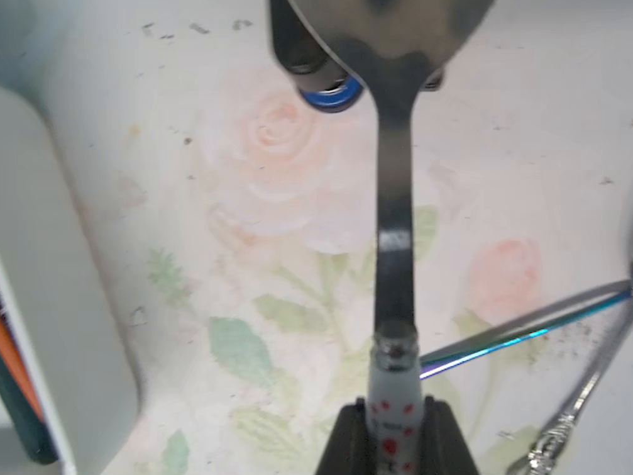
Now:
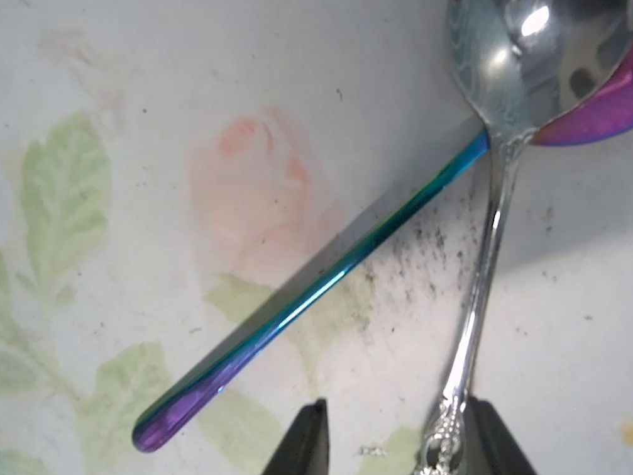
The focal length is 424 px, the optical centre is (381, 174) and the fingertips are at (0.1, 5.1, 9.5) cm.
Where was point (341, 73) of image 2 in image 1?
[569, 238]
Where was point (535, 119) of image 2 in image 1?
out of view
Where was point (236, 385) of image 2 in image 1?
[447, 372]
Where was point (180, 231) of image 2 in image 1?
[456, 280]
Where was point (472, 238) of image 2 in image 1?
[604, 336]
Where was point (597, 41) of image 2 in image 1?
out of view
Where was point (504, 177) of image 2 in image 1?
out of view
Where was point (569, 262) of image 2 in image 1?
out of view
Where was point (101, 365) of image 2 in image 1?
[371, 335]
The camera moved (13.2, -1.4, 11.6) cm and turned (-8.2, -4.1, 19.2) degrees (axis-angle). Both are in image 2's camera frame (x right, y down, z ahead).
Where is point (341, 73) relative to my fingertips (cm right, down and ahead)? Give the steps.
Same point in image 1: (569, 238)
Lens distortion: small
With the camera's turn undone = (569, 238) rotated by (8.2, 4.1, -19.2) degrees = (607, 107)
Parallax in x = 607 - 341 = 266 px
Pixels from centre = 607 - 381 = 226 px
Depth = (focal length * move right - pixels from centre * move ahead) / parallax = (424 * 13.2 - 226 * 11.6) / 266 = (5596.8 - 2621.6) / 266 = 2975.2 / 266 = 11.2 cm
Right of the camera ≈ -1.1 cm
Down from the camera ≈ -2.5 cm
Offset = (right, down, depth) - fingertips = (-1.1, -2.5, 11.2) - (0.1, 5.1, 9.5) = (-1.2, -7.6, 1.7) cm
If I closed now, would that point be between the fingertips? no
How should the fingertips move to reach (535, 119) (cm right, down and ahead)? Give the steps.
Same point in image 1: out of view, so can't triangulate
Depth by eye ≈ 9.3 cm
Right of the camera = (x - centre x) * depth / focal length = (535 - 381) * 9.3 / 424 = 3.4 cm
Down from the camera = (y - centre y) * depth / focal length = (119 - 174) * 9.3 / 424 = -1.2 cm
Offset = (right, down, depth) - fingertips = (3.4, -1.2, 9.3) - (0.1, 5.1, 9.5) = (3.3, -6.3, -0.2) cm
If I closed now, would that point be between the fingertips? no
